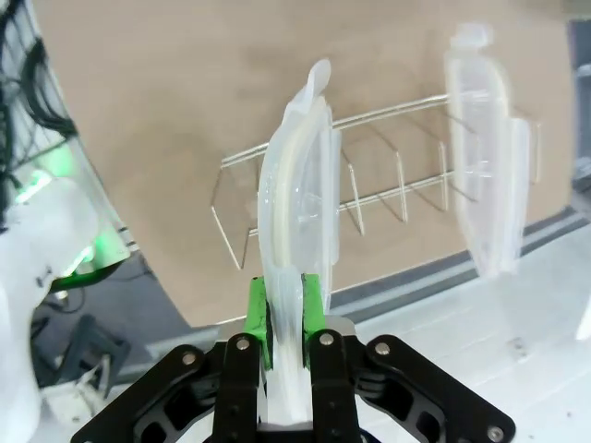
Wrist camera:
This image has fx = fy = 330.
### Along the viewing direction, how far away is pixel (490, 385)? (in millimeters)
1060

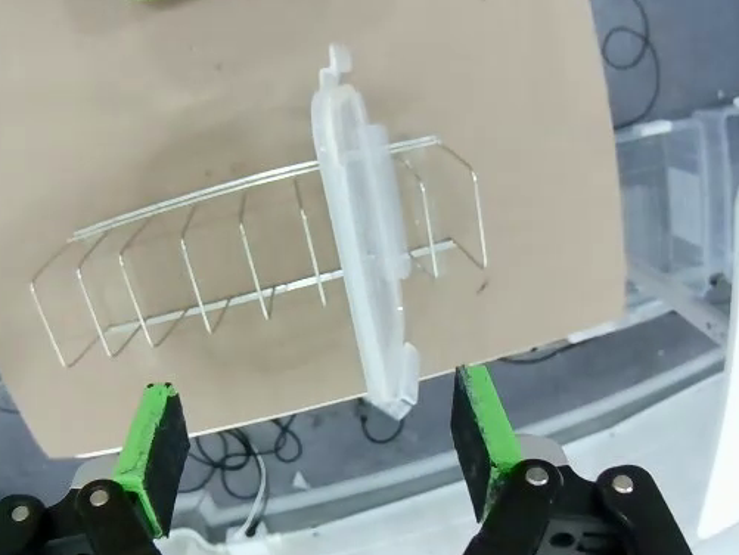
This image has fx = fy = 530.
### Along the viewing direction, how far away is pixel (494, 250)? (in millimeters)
446

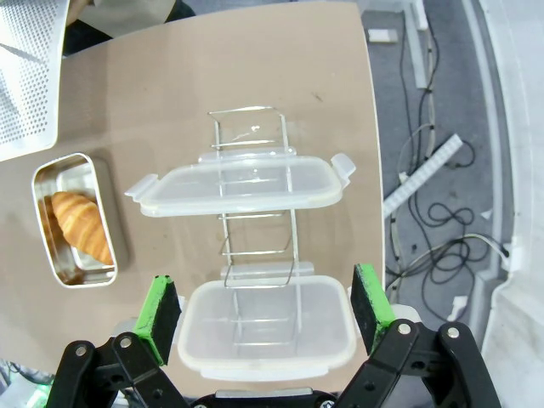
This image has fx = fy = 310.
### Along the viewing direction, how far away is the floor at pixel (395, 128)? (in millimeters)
1224

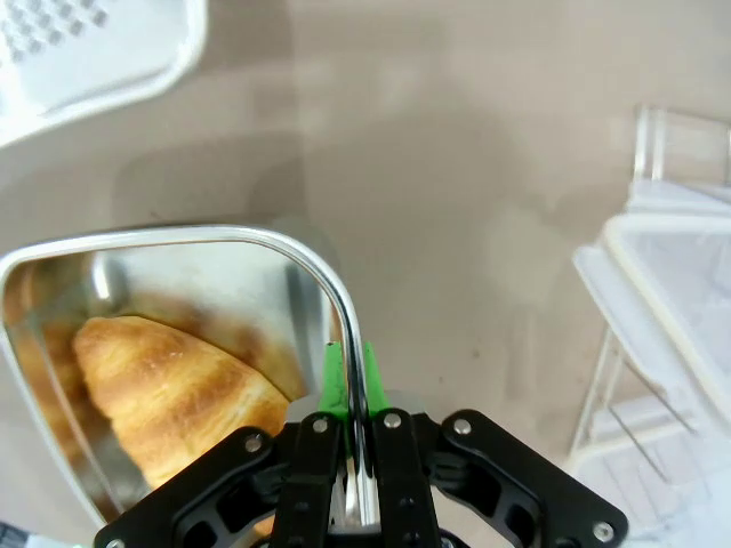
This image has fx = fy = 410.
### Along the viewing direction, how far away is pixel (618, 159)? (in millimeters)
189

